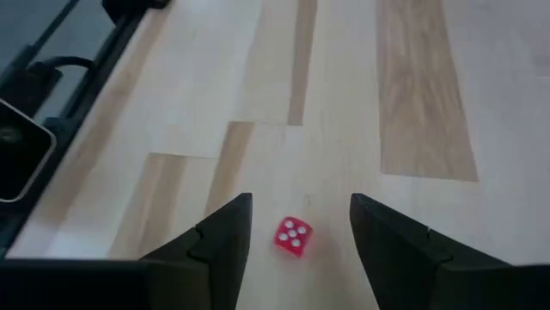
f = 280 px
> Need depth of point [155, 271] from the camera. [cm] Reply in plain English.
Point [155, 271] lies at roughly 3.8 centimetres from the camera.
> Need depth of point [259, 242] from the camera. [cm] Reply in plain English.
Point [259, 242] lies at roughly 13.4 centimetres from the camera.
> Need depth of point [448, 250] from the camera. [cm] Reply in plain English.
Point [448, 250] lies at roughly 6.3 centimetres from the camera.
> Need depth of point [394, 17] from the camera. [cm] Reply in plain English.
Point [394, 17] lies at roughly 19.7 centimetres from the camera.
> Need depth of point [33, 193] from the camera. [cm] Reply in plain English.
Point [33, 193] lies at roughly 15.4 centimetres from the camera.
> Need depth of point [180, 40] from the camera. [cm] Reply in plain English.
Point [180, 40] lies at roughly 21.2 centimetres from the camera.
